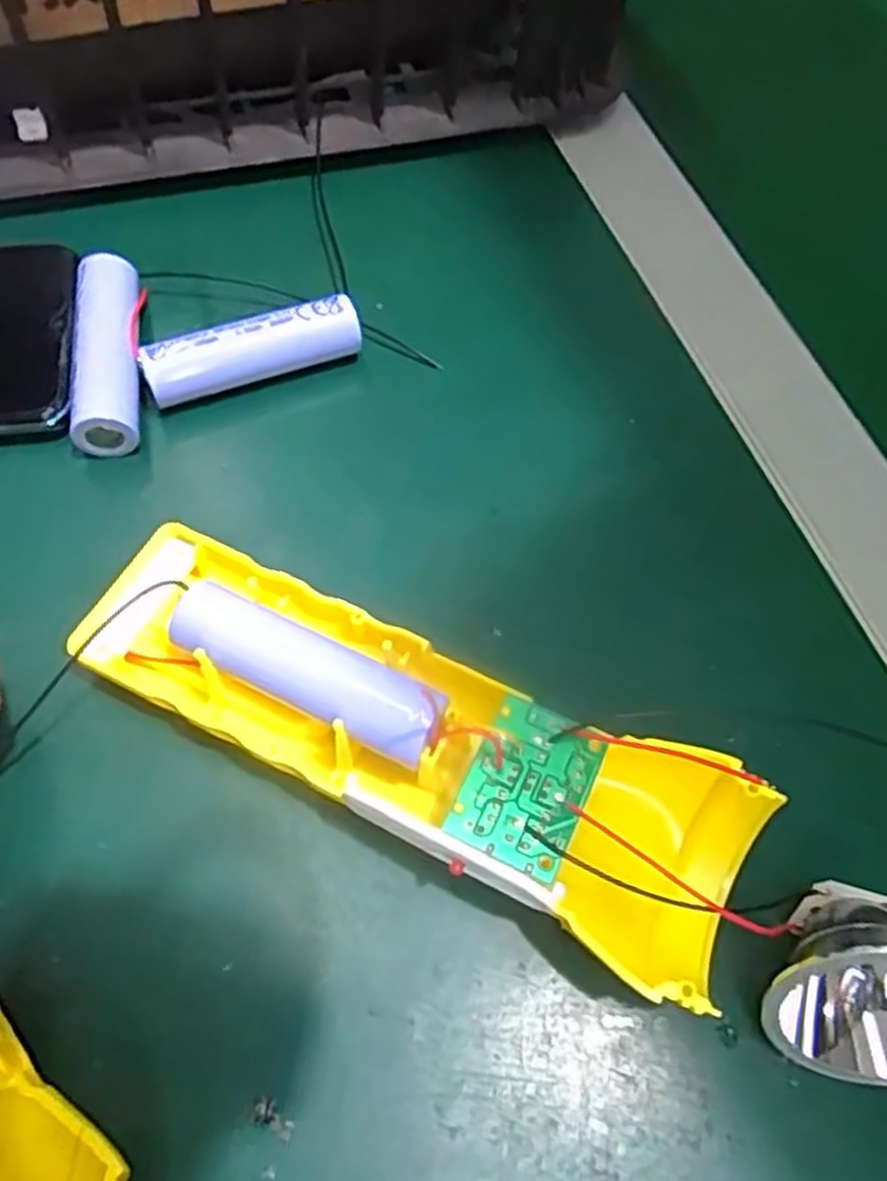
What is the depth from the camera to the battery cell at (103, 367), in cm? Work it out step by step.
Edges: (104, 252), (103, 457)
Physical span across the line of sight ≈ 6.2 cm
Apparent span = √((104 − 103)² + (457 − 252)²) = 205 px
Focal length ≈ 800 px
Distance from the camera = focal length × physical span / apparent span = 800 × 6.2 / 205 = 24.2 cm
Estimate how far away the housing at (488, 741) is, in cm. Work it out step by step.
Edges: (139, 555), (728, 899)
Physical span across the line of sight ≈ 16.1 cm
Apparent span = √((728 − 139)² + (899 − 555)²) = 682 px
Distance from the camera = focal length × physical span / apparent span = 800 × 16.1 / 682 = 18.9 cm
